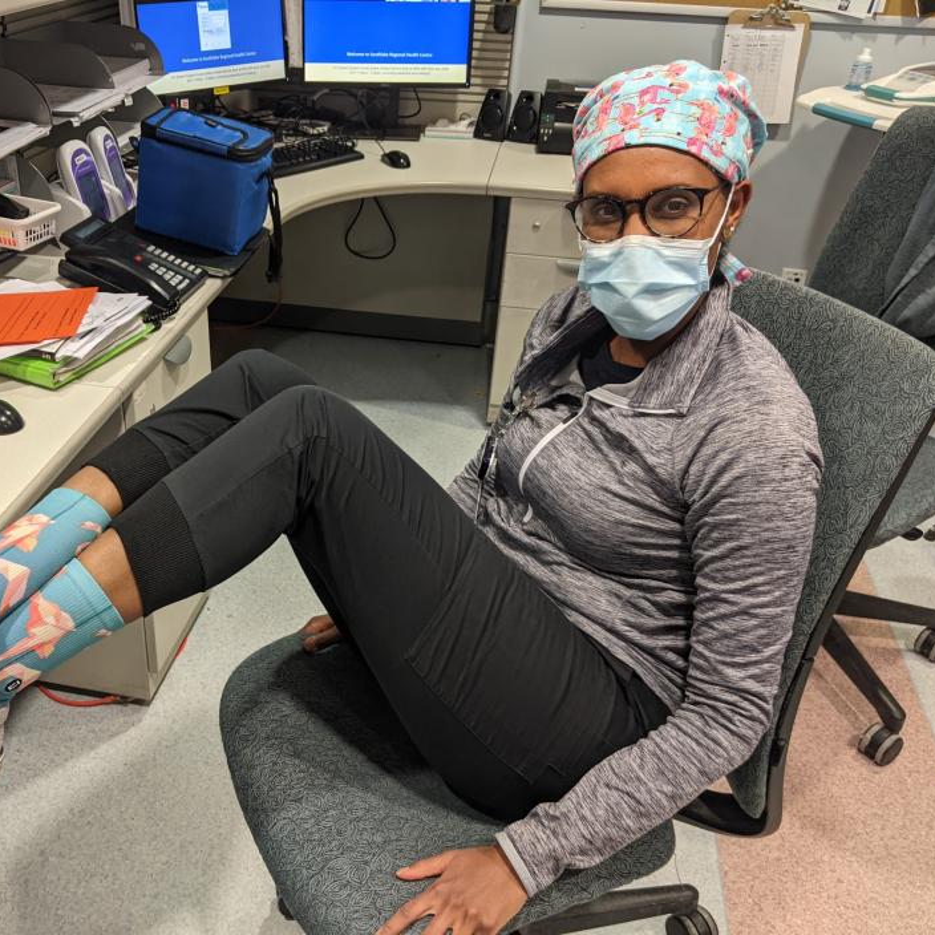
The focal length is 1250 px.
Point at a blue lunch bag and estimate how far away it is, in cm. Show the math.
Location: (207, 181)
Edges: (144, 121), (280, 250)
Span in pixels = sqrt((280 - 144)**2 + (250 - 121)**2) = 187 px
Actual span ~ 27.2 cm
Distance = focal length * actual span / span in pixels = 1250 * 27.2 / 187 = 181.8 cm
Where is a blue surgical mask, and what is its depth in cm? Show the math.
Location: (647, 279)
Edges: (590, 296), (709, 260)
Span in pixels = sqrt((709 - 590)**2 + (296 - 260)**2) = 124 px
Actual span ~ 11.9 cm
Distance = focal length * actual span / span in pixels = 1250 * 11.9 / 124 = 120.0 cm
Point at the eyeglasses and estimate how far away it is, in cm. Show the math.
Location: (651, 209)
Edges: (573, 219), (723, 186)
Span in pixels = sqrt((723 - 573)**2 + (219 - 186)**2) = 154 px
Actual span ~ 14.6 cm
Distance = focal length * actual span / span in pixels = 1250 * 14.6 / 154 = 118.5 cm
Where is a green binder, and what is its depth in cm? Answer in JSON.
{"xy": [56, 367], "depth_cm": 143.1}
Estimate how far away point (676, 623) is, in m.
1.173
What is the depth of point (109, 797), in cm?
165.7
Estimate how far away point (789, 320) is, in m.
1.186
